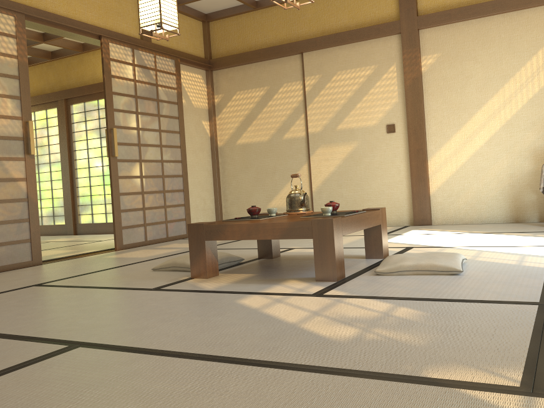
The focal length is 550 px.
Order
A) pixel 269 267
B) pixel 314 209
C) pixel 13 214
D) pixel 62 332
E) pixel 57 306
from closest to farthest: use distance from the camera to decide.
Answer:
pixel 62 332, pixel 57 306, pixel 269 267, pixel 13 214, pixel 314 209

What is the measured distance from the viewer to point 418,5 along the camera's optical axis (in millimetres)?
6255

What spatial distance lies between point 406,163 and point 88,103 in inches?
205

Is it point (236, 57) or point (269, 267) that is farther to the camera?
point (236, 57)

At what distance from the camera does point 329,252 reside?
3.09m

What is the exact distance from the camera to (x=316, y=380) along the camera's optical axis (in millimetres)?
1547

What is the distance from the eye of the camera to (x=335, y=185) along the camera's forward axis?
686cm

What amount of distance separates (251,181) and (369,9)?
8.65 feet

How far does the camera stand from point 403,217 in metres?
6.49

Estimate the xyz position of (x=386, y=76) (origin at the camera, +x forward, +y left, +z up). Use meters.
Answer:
(6.48, -1.35, 1.50)

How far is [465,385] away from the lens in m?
1.44

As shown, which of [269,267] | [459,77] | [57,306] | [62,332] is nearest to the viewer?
[62,332]

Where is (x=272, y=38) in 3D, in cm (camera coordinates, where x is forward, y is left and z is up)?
(716, 0, 216)

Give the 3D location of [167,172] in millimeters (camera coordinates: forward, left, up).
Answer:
(6610, 1252, 378)

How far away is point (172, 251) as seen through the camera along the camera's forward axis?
208 inches

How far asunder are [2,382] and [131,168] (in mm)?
4515

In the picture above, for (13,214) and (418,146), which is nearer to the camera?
(13,214)

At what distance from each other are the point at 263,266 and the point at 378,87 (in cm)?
347

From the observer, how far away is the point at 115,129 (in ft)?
19.0

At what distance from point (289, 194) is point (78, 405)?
273cm

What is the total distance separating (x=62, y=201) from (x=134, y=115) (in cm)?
376

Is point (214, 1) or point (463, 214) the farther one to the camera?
point (214, 1)

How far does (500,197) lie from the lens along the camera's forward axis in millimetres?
5970
